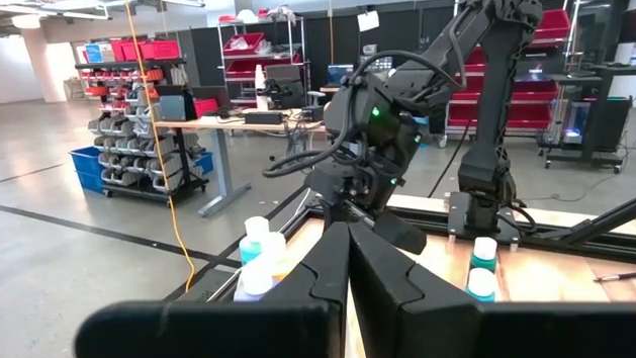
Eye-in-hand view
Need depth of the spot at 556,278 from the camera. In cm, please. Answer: 51.8 centimeters.
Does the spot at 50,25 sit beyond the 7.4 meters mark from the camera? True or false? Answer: False.
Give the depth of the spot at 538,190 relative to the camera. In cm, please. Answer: 289.6 centimeters.
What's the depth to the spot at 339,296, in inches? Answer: 2.4 inches.
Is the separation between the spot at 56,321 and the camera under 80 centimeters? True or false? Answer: False.
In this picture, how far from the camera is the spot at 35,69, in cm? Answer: 514.3 centimeters.
